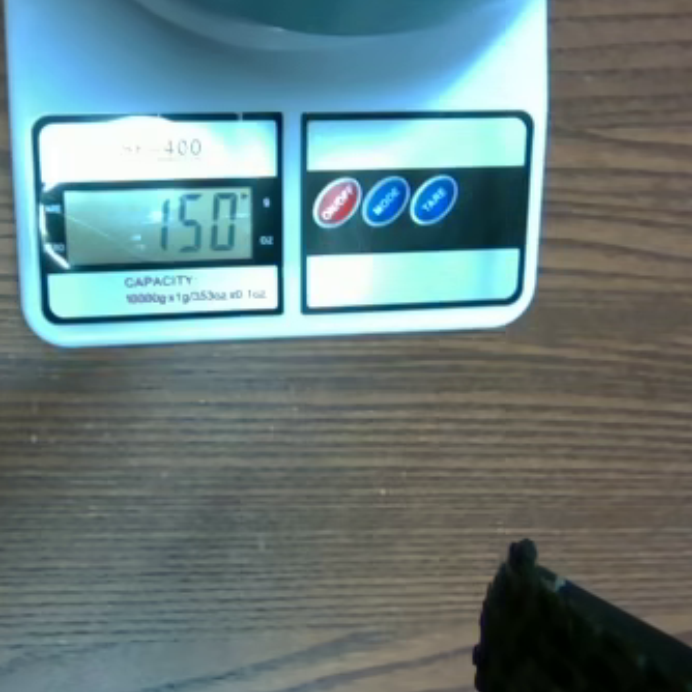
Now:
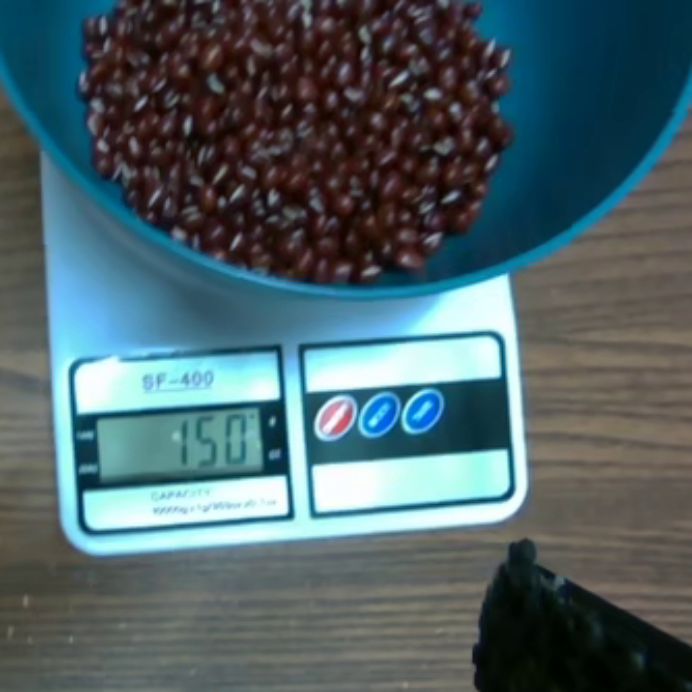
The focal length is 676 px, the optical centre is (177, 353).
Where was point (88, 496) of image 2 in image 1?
[53, 279]
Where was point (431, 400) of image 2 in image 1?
[445, 188]
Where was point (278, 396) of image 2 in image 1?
[275, 174]
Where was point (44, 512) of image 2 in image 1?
[3, 300]
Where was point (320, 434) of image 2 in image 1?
[318, 220]
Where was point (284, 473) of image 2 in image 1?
[276, 262]
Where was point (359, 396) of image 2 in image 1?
[365, 179]
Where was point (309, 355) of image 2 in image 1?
[314, 127]
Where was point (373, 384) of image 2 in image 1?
[383, 165]
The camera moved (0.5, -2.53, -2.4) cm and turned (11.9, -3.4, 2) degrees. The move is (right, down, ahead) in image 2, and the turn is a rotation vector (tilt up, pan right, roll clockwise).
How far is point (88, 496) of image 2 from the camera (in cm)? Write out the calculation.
Match in image 1: (53, 279)
Lens distortion: small
With the camera's turn undone = (53, 279) rotated by (-11.9, 3.4, -2) degrees = (94, 424)
Parallax in y = 424 - 496 = -72 px
Pixels from centre = 424 - 353 = 71 px
Depth = (focal length · move down - pixels from centre · move ahead) / parallax = (676 · (-2.53) - 71 · (-2.4)) / (-72) = (-1710.28 - (-170.4)) / (-72) = -1539.88 / (-72) = 21.4 cm
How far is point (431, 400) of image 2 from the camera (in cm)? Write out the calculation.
Match in image 1: (445, 188)
Lens distortion: small
With the camera's turn undone = (445, 188) rotated by (-11.9, 3.4, -2) degrees = (480, 319)
Parallax in y = 319 - 400 = -81 px
Pixels from centre = 319 - 353 = -34 px
Depth = (focal length · move down - pixels from centre · move ahead) / parallax = (676 · (-2.53) - (-34) · (-2.4)) / (-81) = (-1710.28 - 81.6) / (-81) = -1791.88 / (-81) = 22.1 cm
